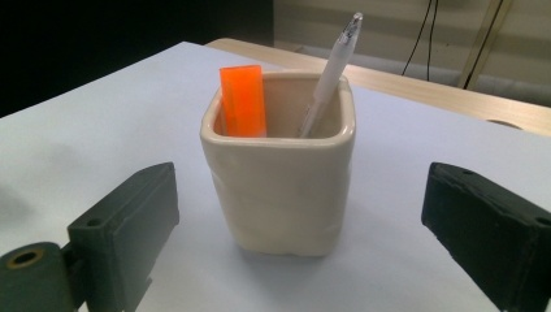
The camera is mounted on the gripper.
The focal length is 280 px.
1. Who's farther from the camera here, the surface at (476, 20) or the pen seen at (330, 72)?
The surface at (476, 20).
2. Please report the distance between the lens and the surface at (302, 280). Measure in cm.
19.1 centimeters.
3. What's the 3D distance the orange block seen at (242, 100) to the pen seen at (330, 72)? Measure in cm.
5.4 centimeters.
